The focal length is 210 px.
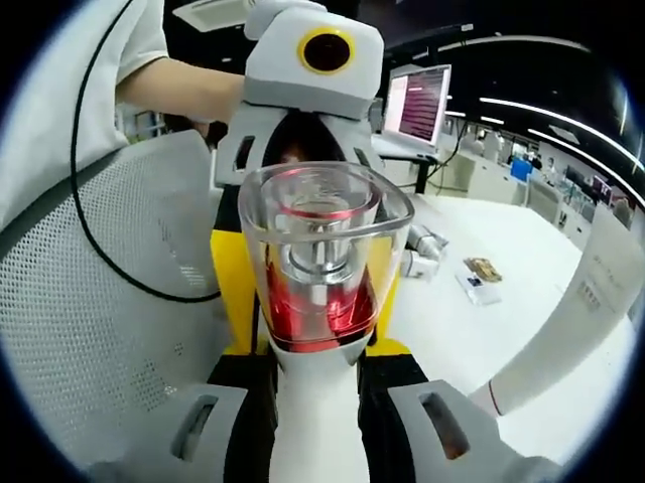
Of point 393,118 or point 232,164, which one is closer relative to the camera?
point 232,164

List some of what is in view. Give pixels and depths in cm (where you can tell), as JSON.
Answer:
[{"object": "laptop", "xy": [423, 104], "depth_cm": 43.1}, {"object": "tube", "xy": [577, 315]}]

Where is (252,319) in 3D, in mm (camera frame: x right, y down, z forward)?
(-28, 32, 83)

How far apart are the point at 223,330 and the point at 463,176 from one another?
400.7 cm

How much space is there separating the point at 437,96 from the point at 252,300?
57.6 cm

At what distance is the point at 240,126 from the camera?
0.319 ft

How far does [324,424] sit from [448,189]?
4018 mm

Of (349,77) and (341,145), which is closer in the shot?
(349,77)

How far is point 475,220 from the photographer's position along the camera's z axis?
1.486 feet

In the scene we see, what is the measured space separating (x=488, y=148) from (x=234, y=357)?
522.9 cm

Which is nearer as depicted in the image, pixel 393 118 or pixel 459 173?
pixel 393 118

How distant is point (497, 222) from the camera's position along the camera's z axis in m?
0.456

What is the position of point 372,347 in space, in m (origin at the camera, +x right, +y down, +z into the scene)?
(0.024, 0.047, 0.086)

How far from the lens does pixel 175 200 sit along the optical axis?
19.5 cm

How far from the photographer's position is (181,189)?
206mm

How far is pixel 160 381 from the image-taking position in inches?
4.54

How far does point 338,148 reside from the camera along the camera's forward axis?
4.39 inches

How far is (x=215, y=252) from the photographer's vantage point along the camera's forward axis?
78mm
